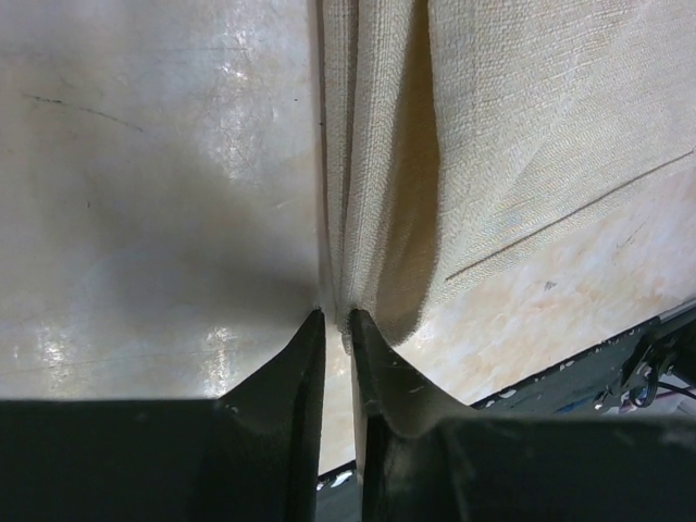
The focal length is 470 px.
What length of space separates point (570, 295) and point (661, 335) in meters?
0.21

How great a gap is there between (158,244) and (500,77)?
105mm

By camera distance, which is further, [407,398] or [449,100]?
[449,100]

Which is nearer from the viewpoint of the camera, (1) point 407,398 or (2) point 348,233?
(1) point 407,398

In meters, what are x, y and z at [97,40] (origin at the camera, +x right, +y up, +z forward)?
(-0.043, 0.038, 0.079)

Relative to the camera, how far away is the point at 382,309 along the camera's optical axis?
0.17m

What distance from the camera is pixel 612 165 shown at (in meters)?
0.21

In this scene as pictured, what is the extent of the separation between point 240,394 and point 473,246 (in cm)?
12.1

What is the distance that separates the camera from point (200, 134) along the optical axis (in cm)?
9.8

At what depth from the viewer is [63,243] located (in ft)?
0.31

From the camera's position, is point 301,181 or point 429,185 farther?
point 429,185

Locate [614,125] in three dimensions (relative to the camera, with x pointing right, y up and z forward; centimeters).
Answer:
(10.7, 5.4, 19.0)

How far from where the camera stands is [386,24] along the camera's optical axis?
107mm

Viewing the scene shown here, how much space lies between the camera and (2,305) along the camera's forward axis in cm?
9.3

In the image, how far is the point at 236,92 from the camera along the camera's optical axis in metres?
0.10

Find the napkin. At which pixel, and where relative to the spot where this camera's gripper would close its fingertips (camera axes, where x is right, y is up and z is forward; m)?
[543,109], offset (0.067, 0.069, 0.005)

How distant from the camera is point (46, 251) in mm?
92

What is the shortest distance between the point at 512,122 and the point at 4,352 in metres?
0.15
